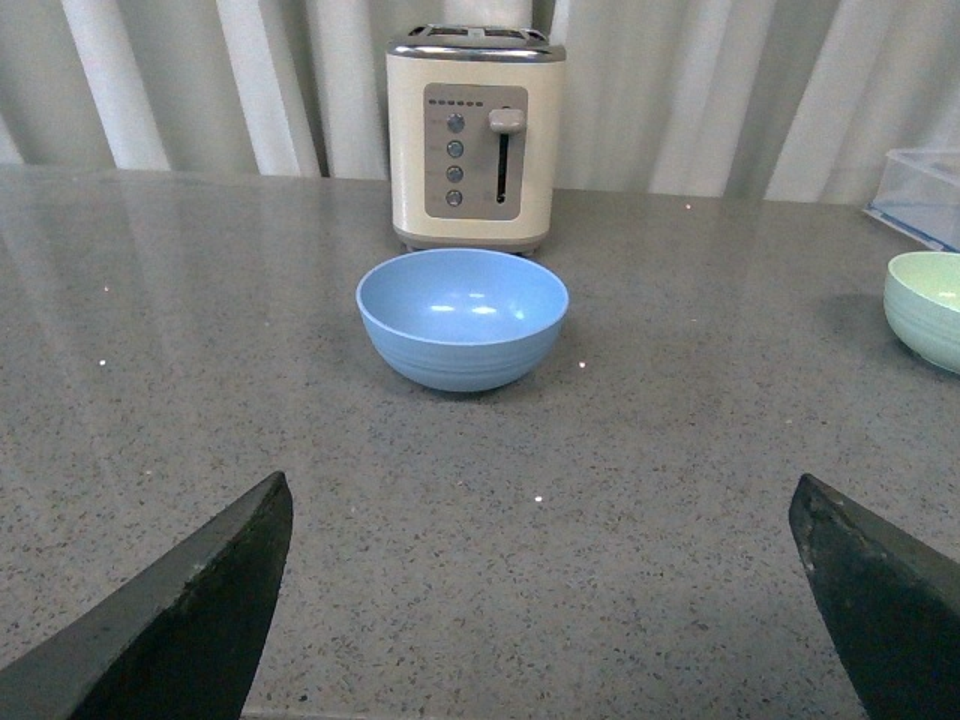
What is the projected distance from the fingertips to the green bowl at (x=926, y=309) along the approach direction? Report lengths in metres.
0.288 metres
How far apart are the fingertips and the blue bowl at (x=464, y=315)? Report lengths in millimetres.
340 millimetres
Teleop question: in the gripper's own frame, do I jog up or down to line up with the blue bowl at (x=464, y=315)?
down
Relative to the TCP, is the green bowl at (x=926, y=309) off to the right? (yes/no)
yes
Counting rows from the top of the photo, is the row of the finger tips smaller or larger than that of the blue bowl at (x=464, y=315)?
larger
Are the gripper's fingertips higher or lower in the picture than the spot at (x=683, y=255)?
lower
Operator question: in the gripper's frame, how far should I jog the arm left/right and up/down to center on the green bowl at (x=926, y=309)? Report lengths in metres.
0.293 metres to the right, 0.096 metres down
